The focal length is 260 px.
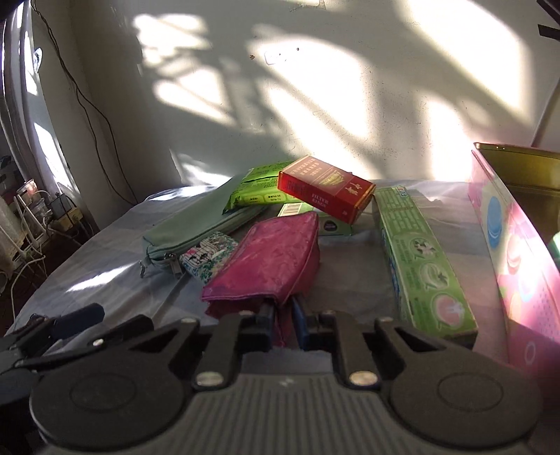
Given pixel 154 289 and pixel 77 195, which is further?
pixel 77 195

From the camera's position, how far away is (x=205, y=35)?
1.088 feet

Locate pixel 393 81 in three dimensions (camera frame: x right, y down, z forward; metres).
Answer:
(0.148, -0.222, 0.289)

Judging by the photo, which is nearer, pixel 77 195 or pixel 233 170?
pixel 233 170

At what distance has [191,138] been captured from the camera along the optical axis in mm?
489

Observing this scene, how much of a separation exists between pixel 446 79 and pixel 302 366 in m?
0.377

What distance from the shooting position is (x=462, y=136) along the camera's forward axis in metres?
0.291

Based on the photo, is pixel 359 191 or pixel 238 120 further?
pixel 238 120

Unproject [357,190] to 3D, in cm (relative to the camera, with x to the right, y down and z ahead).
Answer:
(7.0, -5.0, 24.6)

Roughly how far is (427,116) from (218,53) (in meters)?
0.352

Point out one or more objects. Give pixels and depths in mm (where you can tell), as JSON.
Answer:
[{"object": "blue-grey bed sheet", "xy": [116, 265], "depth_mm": 337}, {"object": "pale green box", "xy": [333, 223], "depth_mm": 265}, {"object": "green wipes pack", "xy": [256, 185], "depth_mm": 319}, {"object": "teal pouch", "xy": [196, 227]}, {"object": "magenta zip pouch", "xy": [273, 258]}, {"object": "long green toothpaste box", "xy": [420, 258], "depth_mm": 170}]

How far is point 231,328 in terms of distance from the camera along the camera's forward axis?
8.3 centimetres

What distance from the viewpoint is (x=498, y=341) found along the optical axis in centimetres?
12.3

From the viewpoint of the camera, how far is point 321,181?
250 mm

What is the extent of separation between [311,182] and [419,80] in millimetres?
228

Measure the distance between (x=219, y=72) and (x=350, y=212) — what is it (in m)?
0.350

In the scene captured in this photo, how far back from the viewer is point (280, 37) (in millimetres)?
304

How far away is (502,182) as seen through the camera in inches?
6.07
